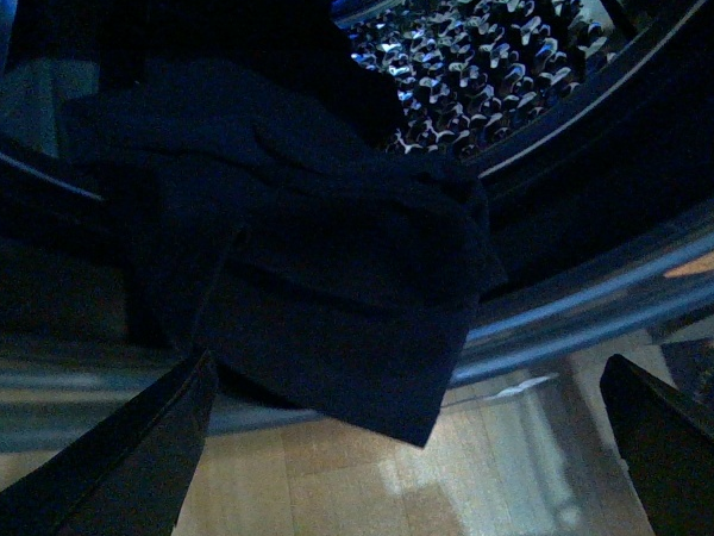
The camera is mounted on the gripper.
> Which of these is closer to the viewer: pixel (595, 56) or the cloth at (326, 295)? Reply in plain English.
It's the cloth at (326, 295).
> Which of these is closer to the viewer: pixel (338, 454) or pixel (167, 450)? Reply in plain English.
It's pixel (167, 450).
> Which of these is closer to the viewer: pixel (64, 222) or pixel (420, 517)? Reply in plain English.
It's pixel (64, 222).
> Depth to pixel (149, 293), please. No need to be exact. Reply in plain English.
Pixel (149, 293) sits about 21 cm away.
